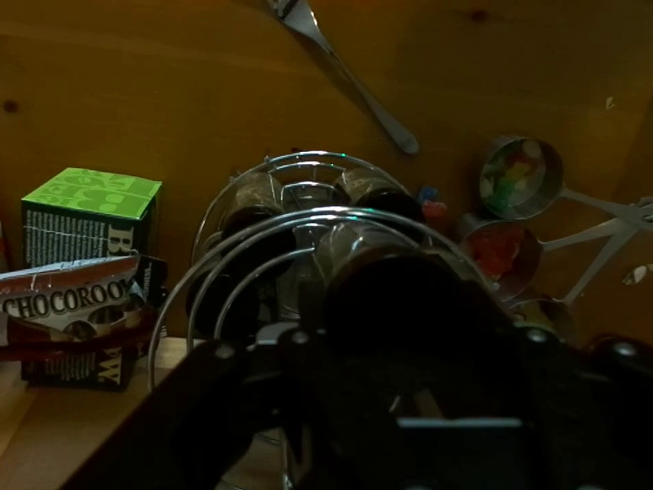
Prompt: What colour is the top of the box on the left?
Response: It is bright green.

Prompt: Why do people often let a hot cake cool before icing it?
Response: So the icing doesn't melt

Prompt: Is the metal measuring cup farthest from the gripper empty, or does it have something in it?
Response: It has something in it

Prompt: I need to know which of the point at [450, 201] and the point at [143, 195] is farther from the camera.
Response: The point at [450, 201]

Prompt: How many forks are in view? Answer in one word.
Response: One

Prompt: I'd like to know which is nearer the camera: the point at [96, 205] or the point at [326, 77].
Response: The point at [96, 205]

Prompt: Which has more distance from the camera: the green box at [92, 205] or the point at [652, 318]?
Response: The point at [652, 318]

